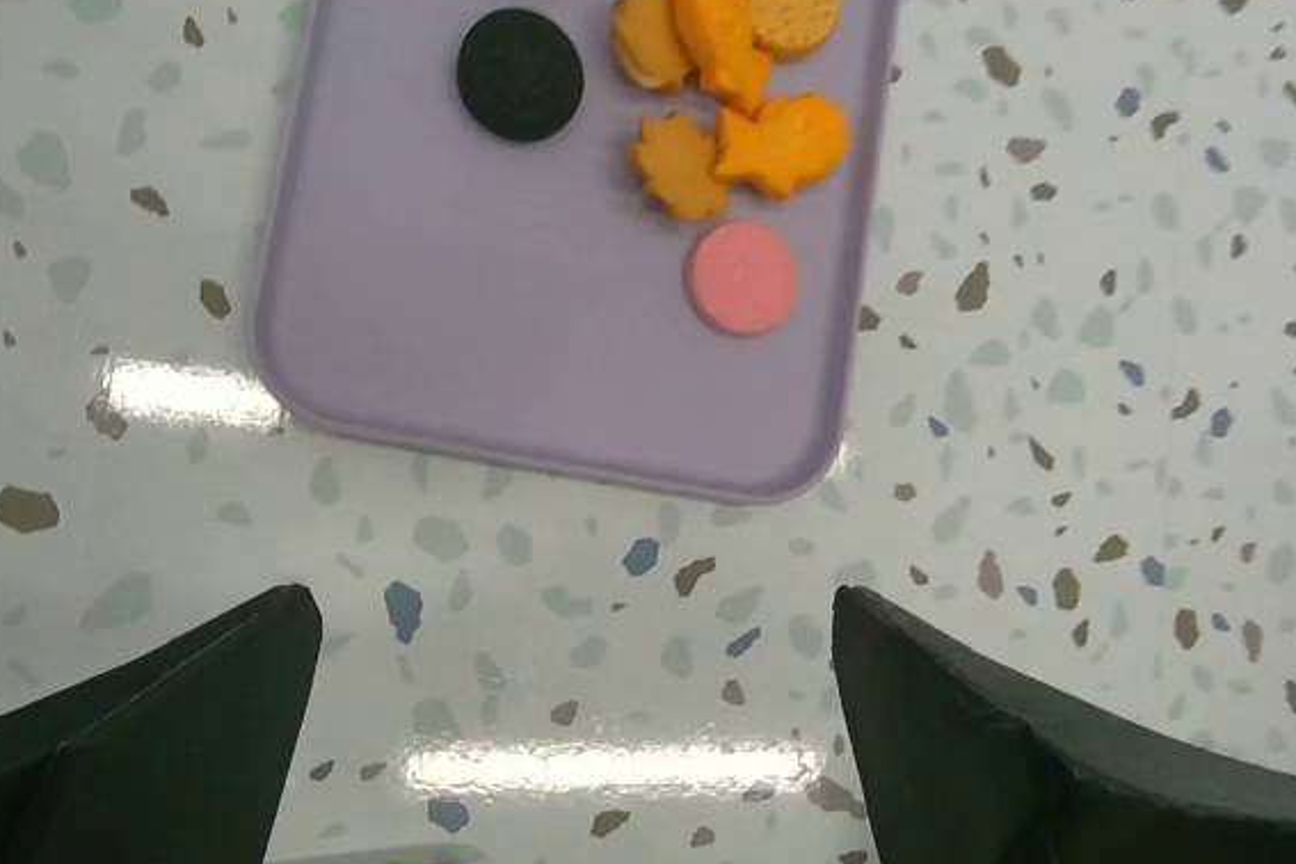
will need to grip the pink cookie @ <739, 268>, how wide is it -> 1.8 inches
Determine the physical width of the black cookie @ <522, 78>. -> 1.7 inches
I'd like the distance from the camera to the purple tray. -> 12.6 inches
